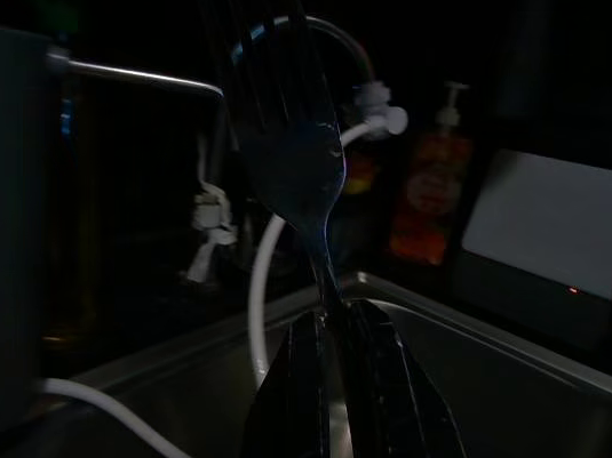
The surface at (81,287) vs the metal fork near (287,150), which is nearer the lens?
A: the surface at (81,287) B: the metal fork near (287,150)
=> B
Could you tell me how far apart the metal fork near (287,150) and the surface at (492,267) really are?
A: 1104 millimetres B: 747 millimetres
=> B
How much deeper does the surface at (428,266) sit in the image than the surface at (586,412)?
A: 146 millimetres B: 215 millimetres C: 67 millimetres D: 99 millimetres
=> B
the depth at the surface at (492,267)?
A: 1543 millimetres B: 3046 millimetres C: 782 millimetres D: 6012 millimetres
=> C
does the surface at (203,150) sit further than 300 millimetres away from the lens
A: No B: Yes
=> B
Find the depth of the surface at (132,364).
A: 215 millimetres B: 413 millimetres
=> B
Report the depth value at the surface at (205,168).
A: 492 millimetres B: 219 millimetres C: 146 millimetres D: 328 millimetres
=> A
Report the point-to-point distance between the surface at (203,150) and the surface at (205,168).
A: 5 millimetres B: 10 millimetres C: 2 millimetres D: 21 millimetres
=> D
